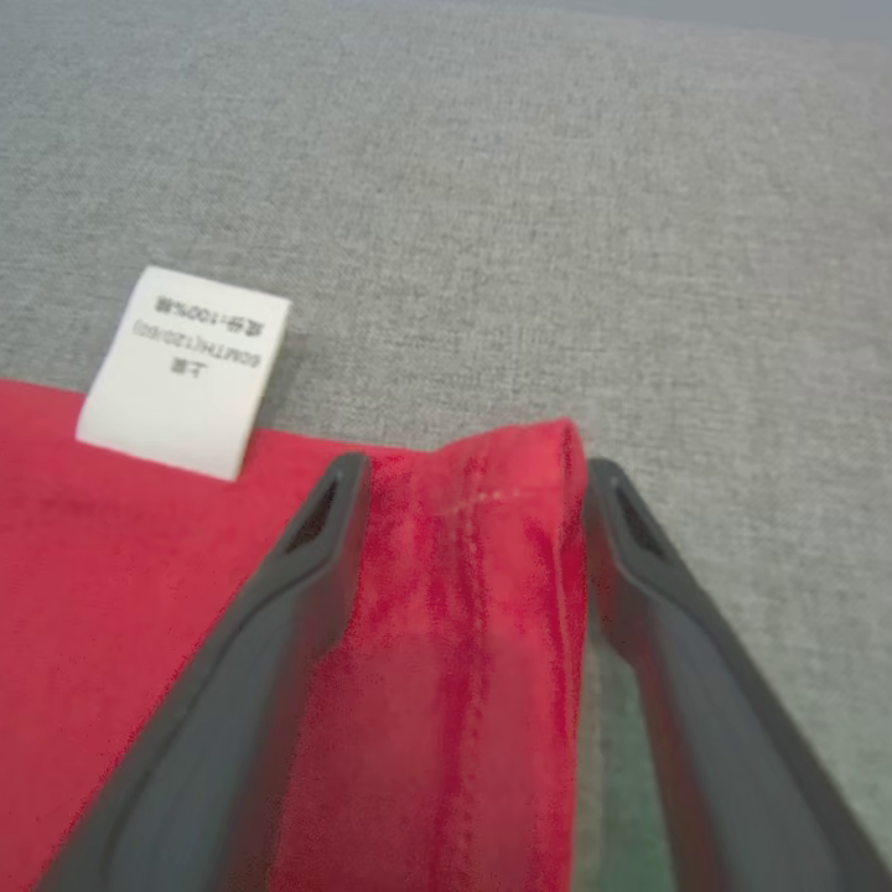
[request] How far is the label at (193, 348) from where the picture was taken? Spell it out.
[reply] ten centimetres
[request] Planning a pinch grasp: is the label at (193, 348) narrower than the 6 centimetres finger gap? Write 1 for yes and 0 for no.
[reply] 1
